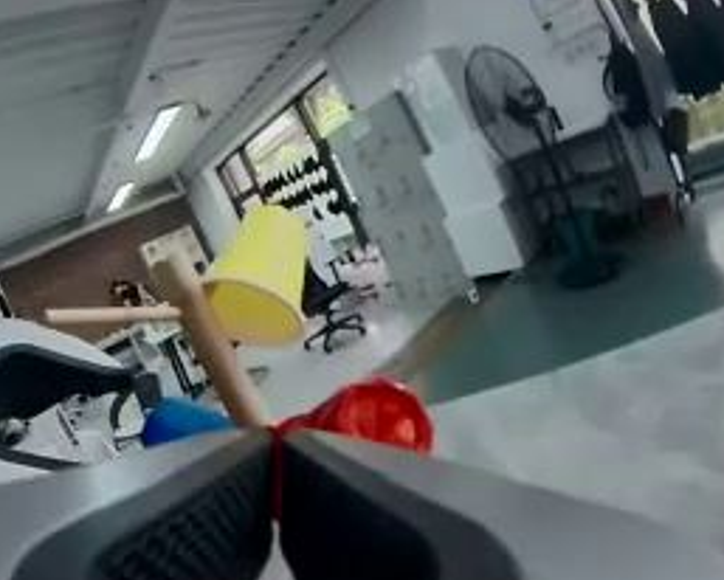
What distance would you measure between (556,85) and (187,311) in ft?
10.30

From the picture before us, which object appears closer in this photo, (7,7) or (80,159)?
(7,7)

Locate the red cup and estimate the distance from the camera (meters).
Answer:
[362, 412], 0.183 meters

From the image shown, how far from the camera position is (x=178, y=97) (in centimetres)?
359.2

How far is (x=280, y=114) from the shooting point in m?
4.50

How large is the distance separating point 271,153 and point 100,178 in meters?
2.00

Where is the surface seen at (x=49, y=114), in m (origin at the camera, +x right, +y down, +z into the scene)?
(-2.389, -1.306, 2.514)

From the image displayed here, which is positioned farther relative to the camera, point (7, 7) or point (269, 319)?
point (7, 7)

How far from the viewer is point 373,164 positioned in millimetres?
3493

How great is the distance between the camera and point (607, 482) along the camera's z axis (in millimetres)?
364

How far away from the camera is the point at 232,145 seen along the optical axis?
457.0 cm

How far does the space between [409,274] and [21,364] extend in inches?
144.92

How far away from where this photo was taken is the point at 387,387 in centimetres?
19.1

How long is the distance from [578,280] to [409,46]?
2.25 m

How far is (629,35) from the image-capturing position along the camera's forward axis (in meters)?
2.08

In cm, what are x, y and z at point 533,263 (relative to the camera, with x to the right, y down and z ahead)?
(125.5, -17.3, 305.5)

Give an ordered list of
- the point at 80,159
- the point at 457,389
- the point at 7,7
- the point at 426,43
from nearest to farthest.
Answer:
the point at 7,7 → the point at 457,389 → the point at 426,43 → the point at 80,159

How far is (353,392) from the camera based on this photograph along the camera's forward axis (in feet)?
0.60
